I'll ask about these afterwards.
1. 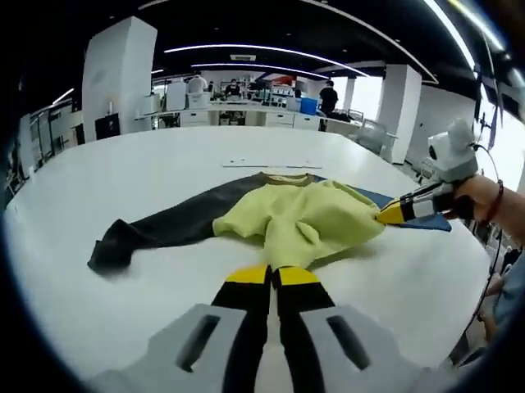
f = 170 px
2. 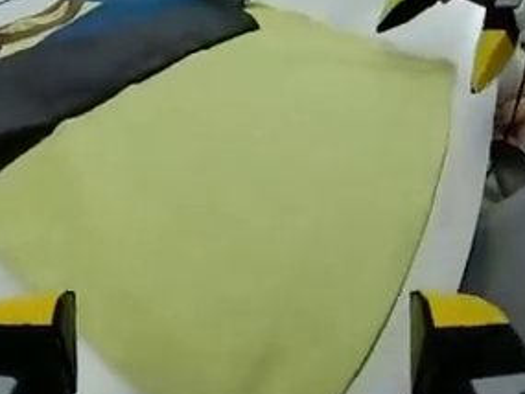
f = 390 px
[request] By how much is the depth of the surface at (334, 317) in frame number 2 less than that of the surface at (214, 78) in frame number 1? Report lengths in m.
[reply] 4.82 meters
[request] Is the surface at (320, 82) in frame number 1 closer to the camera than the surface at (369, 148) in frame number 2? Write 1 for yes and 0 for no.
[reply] 0
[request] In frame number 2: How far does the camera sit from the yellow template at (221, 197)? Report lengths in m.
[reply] 0.22 meters
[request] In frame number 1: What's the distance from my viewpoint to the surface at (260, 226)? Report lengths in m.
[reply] 0.25 meters
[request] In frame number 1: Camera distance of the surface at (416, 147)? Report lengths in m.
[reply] 3.22 meters
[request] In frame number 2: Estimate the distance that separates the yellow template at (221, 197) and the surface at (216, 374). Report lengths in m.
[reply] 0.10 meters
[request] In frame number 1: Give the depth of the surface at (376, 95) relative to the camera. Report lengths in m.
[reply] 3.75 meters
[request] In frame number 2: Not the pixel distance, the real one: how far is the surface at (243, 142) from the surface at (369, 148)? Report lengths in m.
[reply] 0.09 meters
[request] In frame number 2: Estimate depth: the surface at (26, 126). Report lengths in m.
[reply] 0.22 meters
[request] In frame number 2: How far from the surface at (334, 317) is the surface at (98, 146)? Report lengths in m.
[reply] 0.17 meters
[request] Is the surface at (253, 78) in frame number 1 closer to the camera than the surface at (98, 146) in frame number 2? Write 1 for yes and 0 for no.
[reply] 0
